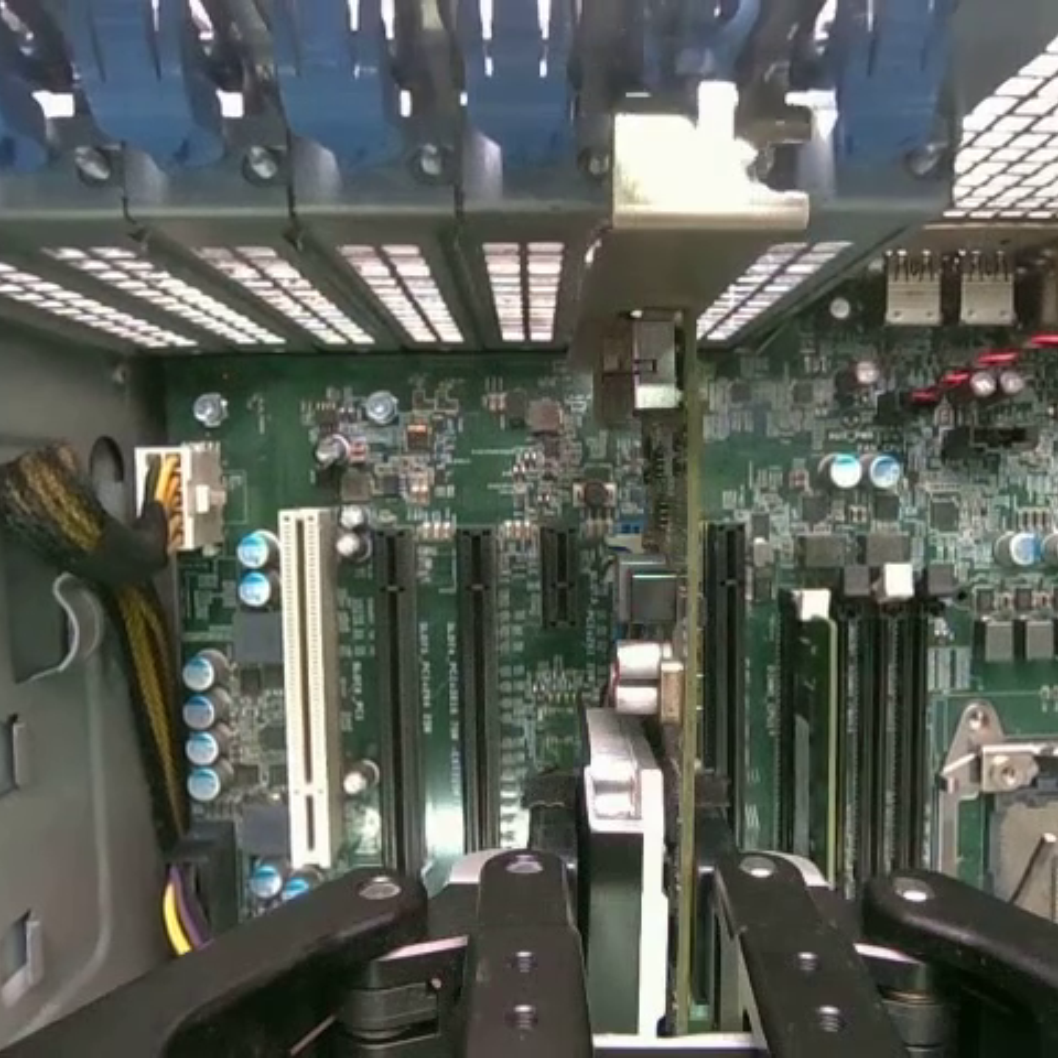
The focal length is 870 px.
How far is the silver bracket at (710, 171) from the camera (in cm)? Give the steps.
Physical span ≈ 1.8 cm
Edges: (710, 84), (710, 228)
Span in the image = 228 - 84 = 144 px
Distance from the camera = focal length * physical span / span in the image = 870 * 1.8 / 144 = 10.9 cm
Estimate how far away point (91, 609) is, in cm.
17.3
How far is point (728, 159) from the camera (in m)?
0.104
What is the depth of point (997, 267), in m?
0.200
